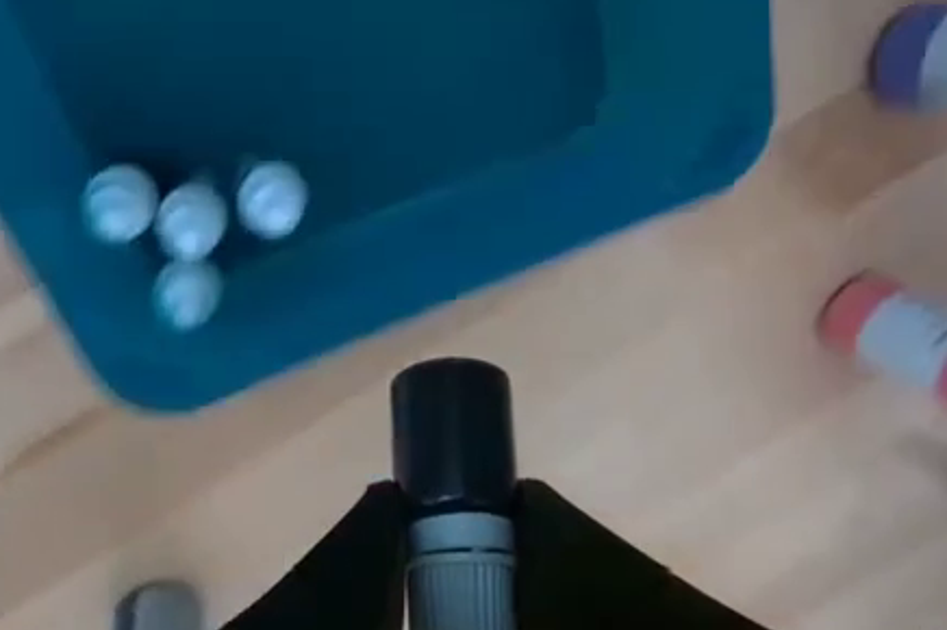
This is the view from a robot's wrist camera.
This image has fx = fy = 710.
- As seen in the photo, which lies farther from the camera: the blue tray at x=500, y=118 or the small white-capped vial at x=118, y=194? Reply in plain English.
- From the camera's viewpoint, the farther of the blue tray at x=500, y=118 and the small white-capped vial at x=118, y=194 is the blue tray.
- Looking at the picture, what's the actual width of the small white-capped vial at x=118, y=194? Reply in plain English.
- The width across the small white-capped vial at x=118, y=194 works out to 0.7 inches.
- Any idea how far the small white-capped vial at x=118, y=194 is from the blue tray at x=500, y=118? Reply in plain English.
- Straight-line distance, the small white-capped vial at x=118, y=194 to the blue tray at x=500, y=118: 5.0 inches.
